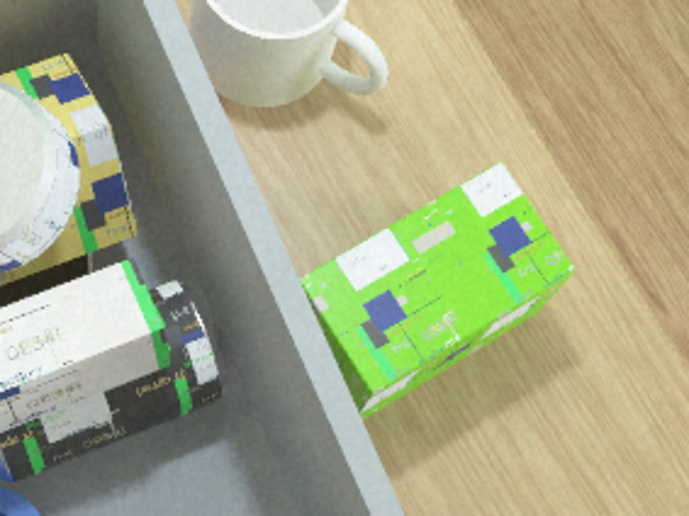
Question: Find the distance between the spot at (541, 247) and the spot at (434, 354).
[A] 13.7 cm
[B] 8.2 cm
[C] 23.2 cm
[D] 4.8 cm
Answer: [B]

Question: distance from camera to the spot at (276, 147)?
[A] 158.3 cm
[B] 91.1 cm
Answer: [B]

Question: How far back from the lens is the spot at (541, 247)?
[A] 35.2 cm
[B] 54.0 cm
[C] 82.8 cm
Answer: [C]

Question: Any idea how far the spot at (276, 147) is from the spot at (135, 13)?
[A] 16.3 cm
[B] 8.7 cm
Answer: [A]

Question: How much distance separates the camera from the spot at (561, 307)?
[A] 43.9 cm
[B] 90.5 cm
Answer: [B]

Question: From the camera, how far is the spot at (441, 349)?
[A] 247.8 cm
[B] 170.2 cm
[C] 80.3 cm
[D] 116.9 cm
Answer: [C]

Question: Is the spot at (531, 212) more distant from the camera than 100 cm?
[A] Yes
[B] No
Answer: [B]

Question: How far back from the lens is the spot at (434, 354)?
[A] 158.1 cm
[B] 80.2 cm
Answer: [B]

